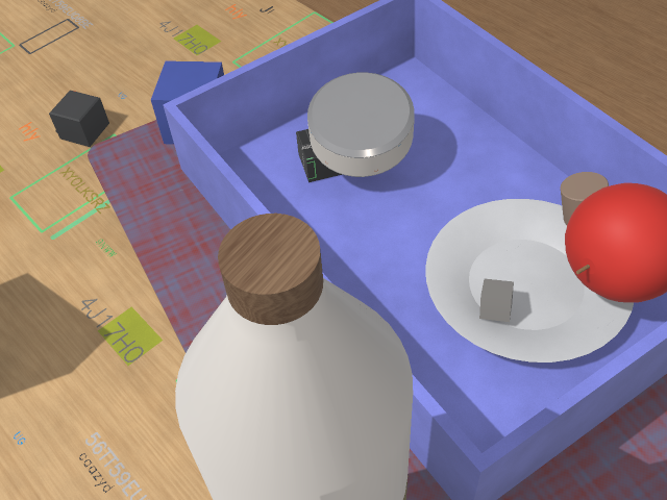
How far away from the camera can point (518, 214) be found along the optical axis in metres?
0.616

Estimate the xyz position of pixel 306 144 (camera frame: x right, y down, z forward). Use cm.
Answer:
(-2.2, -8.8, 65.3)

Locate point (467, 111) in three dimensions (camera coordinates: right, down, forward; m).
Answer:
(0.120, -0.124, 0.708)

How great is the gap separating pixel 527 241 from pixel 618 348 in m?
0.106

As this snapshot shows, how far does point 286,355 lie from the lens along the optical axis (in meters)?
0.239

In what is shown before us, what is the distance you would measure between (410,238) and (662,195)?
186 millimetres

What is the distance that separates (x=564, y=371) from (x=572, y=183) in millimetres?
140

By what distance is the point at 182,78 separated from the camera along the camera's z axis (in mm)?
682

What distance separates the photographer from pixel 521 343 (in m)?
0.545

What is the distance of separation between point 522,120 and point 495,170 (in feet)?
0.161

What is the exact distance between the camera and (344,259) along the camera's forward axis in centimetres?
61.2

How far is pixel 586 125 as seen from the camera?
606 mm

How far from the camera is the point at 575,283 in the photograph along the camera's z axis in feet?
1.912

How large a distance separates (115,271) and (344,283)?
186 mm

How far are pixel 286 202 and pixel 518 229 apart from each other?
188mm

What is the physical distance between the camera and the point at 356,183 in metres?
0.661

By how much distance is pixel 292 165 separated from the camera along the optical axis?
67.8 cm

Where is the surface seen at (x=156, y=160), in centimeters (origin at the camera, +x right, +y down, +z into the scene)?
(-15.9, -8.0, 69.5)
